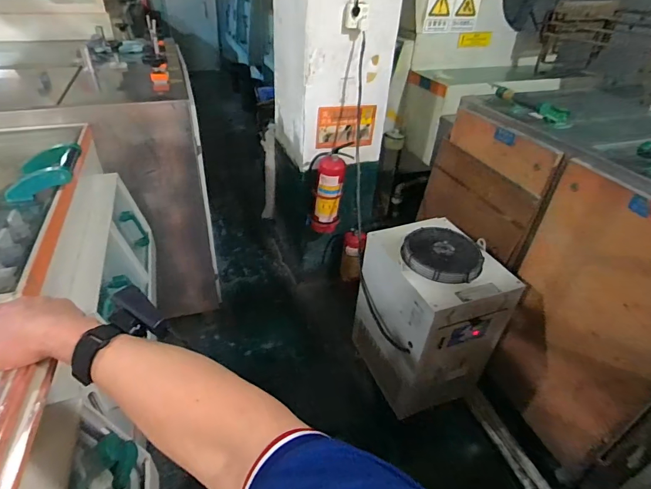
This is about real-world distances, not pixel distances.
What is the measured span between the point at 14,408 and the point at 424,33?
2222mm

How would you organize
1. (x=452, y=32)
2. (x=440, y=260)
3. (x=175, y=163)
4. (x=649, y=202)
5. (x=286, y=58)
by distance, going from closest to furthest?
(x=649, y=202), (x=440, y=260), (x=175, y=163), (x=286, y=58), (x=452, y=32)

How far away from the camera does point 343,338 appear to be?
2.112 m

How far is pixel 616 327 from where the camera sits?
129.5 centimetres

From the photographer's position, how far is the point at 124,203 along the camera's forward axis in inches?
53.31

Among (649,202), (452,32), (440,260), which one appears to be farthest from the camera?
(452,32)

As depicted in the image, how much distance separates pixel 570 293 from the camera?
55.14 inches

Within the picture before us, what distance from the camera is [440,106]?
1.944 m

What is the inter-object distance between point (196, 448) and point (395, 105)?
2.148 metres

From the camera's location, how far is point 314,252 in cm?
234.6

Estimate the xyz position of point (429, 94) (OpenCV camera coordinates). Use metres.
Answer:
(0.524, -0.765, 1.997)

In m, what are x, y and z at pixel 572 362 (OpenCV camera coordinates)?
(0.892, 0.430, 1.463)

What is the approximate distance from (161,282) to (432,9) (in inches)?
75.93

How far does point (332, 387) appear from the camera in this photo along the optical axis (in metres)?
2.047

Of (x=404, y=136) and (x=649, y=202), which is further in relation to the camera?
(x=404, y=136)

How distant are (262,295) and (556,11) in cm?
211.7

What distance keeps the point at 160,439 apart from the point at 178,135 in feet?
4.487

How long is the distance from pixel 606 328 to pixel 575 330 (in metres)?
0.111

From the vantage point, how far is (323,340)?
213.2cm

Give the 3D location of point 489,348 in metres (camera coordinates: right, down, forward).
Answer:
(0.661, 0.421, 1.613)

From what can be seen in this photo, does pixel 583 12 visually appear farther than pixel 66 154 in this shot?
Yes

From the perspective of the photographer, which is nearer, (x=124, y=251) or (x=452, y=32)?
(x=124, y=251)

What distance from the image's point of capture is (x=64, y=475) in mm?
562
